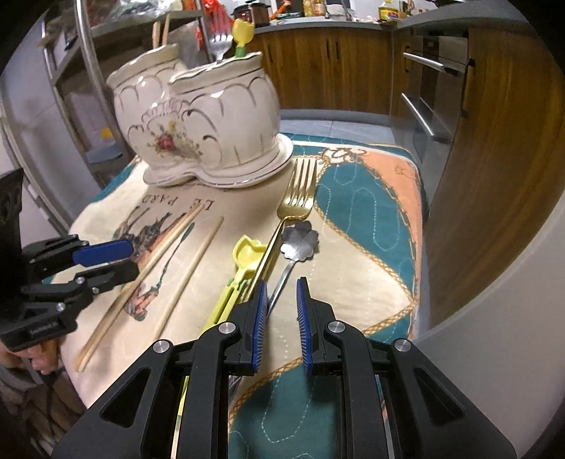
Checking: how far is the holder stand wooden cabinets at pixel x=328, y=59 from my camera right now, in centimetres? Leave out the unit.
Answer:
108.1
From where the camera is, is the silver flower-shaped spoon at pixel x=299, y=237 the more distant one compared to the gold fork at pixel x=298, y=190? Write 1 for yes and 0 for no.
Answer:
0
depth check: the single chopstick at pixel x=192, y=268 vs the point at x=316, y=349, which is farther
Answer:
single chopstick at pixel x=192, y=268
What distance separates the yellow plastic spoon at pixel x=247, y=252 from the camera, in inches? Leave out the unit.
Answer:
6.0
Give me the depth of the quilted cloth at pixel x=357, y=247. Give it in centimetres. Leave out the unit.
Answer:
14.3
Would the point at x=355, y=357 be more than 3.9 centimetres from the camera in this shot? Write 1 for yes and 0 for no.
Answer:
1
